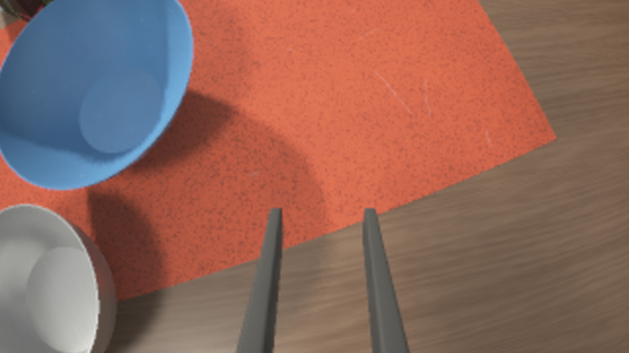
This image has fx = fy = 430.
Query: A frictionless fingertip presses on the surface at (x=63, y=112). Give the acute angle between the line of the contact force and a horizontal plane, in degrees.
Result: 41
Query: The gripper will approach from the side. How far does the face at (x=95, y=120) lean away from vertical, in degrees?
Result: 90
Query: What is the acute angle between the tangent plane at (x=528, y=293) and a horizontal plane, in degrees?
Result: 0
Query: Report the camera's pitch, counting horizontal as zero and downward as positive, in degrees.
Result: 75
